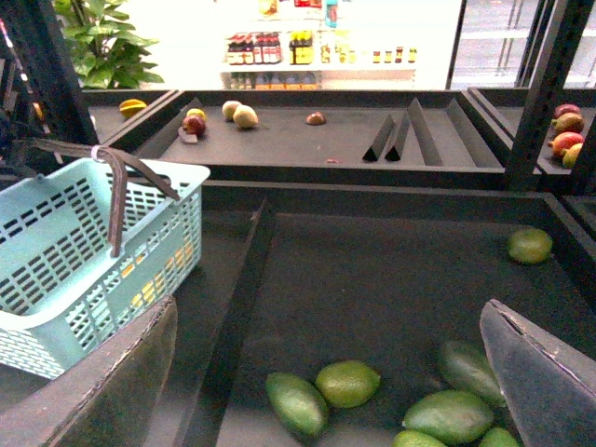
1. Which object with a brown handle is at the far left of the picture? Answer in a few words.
a pale shopping basket
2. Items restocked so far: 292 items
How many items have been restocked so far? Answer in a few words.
292 items
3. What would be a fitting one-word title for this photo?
Produce
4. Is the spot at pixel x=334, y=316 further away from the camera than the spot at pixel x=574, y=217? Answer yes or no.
no
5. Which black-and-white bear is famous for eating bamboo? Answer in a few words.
the giant panda
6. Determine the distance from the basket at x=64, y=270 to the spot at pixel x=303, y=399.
51.1 cm
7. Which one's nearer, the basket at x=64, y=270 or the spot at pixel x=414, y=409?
the spot at pixel x=414, y=409
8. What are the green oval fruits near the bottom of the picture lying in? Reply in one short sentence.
They are lying in a dark display bin.
